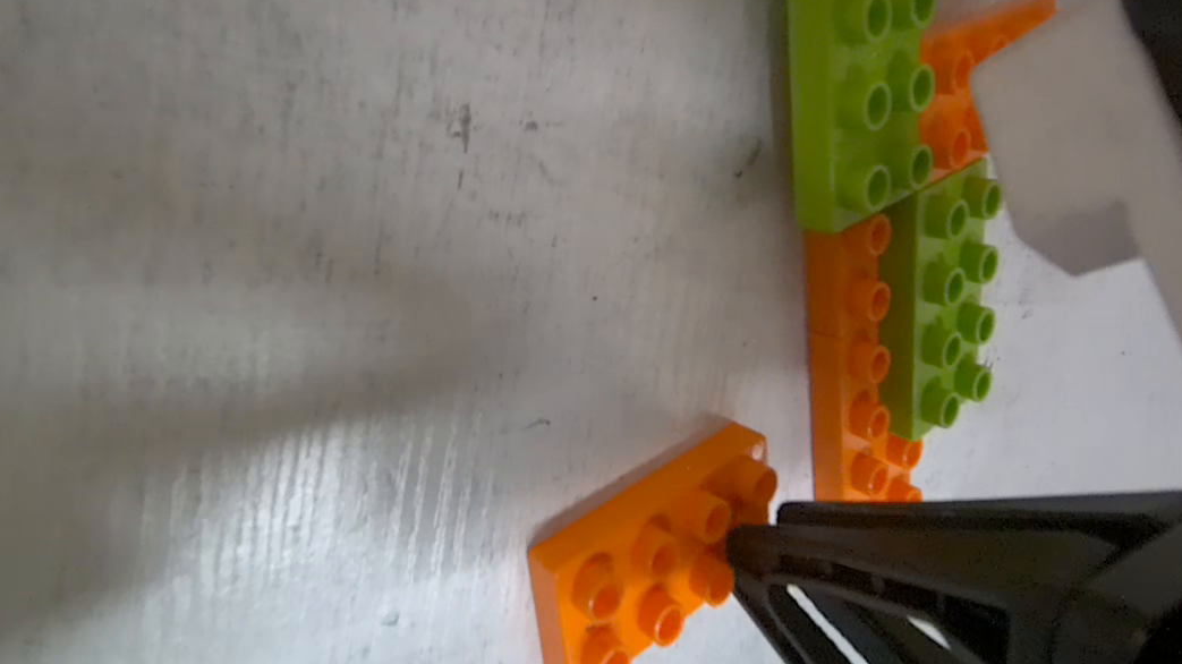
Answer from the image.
Would the small green square brick at (934,332) be left of centre in a horizontally flipped copy of this image?
Answer: Yes
If a scanner swept across the photo starting from its right edge, which would it reach first, the small green square brick at (934,332) or the orange brick at (632,568)?
Answer: The small green square brick
